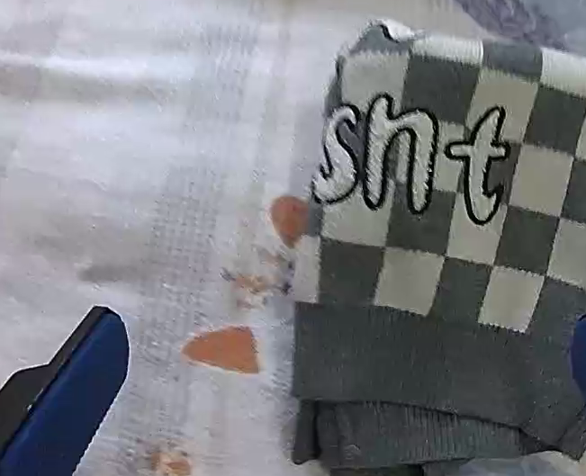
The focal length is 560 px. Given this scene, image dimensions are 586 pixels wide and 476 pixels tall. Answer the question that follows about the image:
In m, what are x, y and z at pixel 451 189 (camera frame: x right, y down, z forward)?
(0.113, -0.033, 0.384)

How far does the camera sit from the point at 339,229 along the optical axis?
39.2cm

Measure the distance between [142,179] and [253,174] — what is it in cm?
10.2

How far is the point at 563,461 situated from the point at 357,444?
0.618 feet

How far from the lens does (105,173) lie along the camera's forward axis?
495 mm

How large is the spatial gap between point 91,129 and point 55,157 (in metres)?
0.046

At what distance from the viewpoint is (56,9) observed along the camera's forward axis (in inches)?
21.65

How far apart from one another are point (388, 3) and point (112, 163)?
1.066 feet

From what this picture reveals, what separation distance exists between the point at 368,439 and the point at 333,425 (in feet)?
0.093

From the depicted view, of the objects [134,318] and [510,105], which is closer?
[510,105]

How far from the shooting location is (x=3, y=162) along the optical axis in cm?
50.1

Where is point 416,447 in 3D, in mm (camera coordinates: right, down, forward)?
(89, 161, 392)

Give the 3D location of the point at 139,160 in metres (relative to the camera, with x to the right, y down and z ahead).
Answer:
(-0.142, -0.069, 0.497)

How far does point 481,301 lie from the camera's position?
394 millimetres

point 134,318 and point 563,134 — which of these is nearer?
point 563,134

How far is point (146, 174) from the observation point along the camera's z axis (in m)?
0.493

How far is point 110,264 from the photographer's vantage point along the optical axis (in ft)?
1.553

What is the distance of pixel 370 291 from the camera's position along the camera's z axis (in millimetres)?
397

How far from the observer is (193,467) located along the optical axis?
429mm

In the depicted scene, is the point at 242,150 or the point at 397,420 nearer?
the point at 397,420

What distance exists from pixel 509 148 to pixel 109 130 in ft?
1.183
